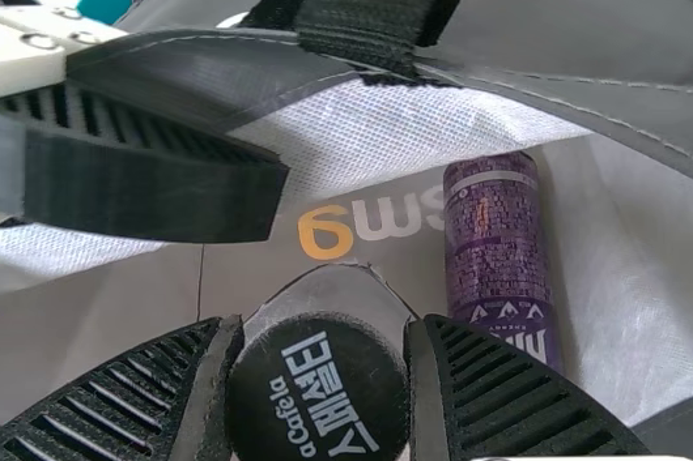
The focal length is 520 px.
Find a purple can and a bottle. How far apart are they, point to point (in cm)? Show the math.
Purple can: at (496, 251), depth ~ 29.9 cm
Bottle: at (318, 410), depth ~ 10.2 cm
Gap in the image plane ~ 10.0 cm
Depth gap = 29.9 - 10.2 = 19.7 cm
Straight-line distance = sqrt(gap in the image plane**2 + depth gap**2) = sqrt(10.0**2 + 19.7**2) = 22.1 cm
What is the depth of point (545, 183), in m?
0.322
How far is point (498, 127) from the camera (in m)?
0.147
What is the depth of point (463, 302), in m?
0.304
